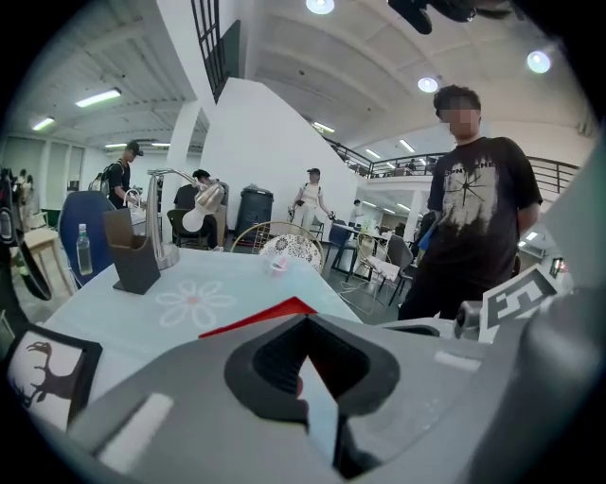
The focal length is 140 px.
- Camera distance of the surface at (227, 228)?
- 100.8 in.
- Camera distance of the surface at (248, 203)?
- 87.2 in.
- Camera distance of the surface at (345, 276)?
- 82.8 in.
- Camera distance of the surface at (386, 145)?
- 167.0 in.
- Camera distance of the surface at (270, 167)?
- 104.3 in.
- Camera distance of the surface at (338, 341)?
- 2.7 in.
